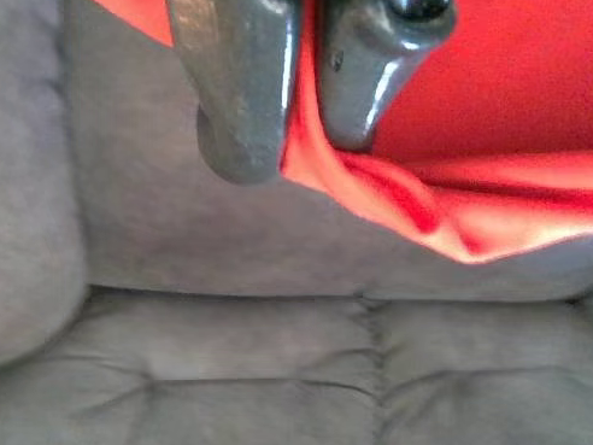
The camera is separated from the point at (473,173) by 3 inches.
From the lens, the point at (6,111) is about 13 inches away.
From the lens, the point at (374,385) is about 33 inches away.
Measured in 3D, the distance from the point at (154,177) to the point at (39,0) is 8 inches.
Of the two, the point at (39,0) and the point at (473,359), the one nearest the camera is the point at (39,0).
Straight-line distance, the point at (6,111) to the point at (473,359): 33 inches.
